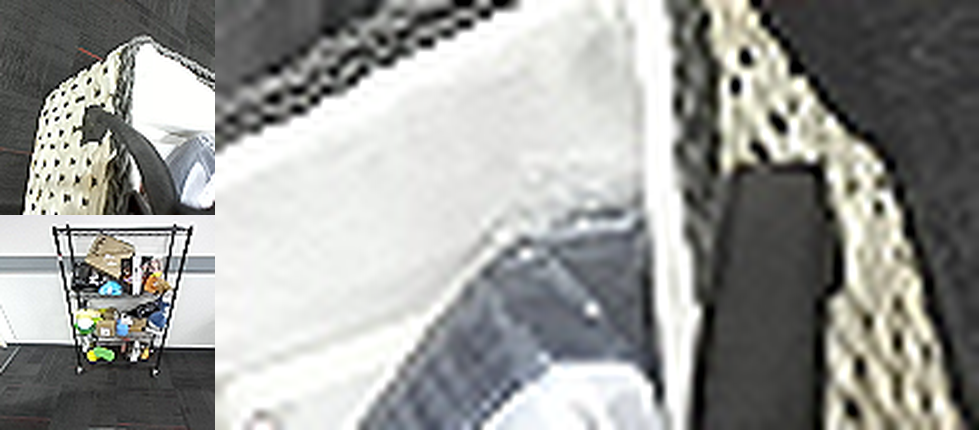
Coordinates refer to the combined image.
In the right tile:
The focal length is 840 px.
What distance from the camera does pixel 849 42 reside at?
75.2 centimetres

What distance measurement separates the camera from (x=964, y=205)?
27.05 inches

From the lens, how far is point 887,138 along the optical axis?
72.3 centimetres

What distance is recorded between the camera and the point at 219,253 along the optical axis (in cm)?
33.7
